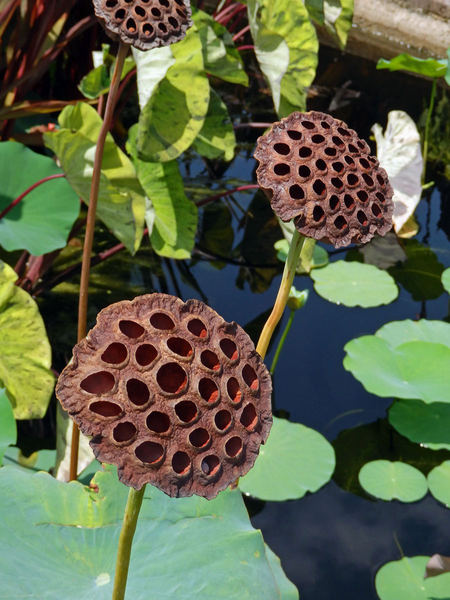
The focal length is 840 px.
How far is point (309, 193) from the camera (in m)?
0.438
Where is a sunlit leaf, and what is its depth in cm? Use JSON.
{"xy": [112, 174], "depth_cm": 75.3}
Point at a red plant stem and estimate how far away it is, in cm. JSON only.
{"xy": [90, 227], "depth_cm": 62.0}
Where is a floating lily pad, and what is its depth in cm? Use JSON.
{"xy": [289, 464], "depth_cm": 77.8}
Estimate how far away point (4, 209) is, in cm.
80.6
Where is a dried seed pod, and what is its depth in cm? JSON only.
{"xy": [170, 394], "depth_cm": 37.6}
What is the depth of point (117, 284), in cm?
101.8
